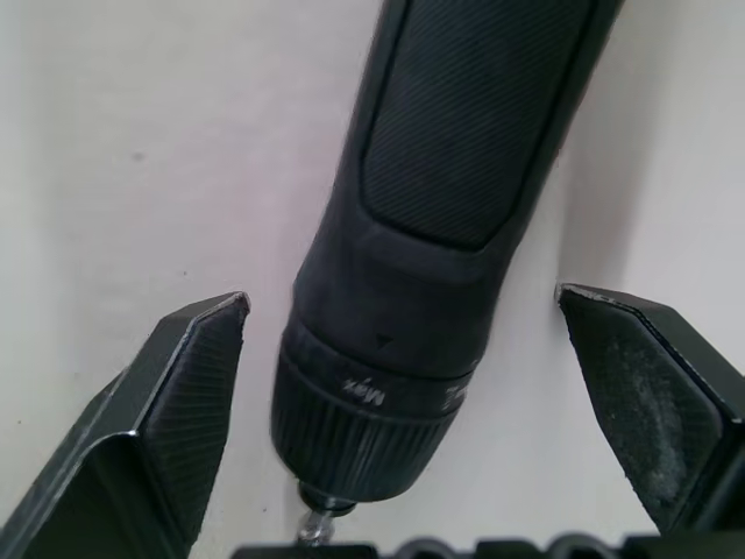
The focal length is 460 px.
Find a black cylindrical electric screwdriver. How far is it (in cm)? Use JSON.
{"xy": [474, 84], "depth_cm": 6.9}
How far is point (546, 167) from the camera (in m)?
0.076
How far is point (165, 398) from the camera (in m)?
0.064
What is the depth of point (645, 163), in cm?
9.1
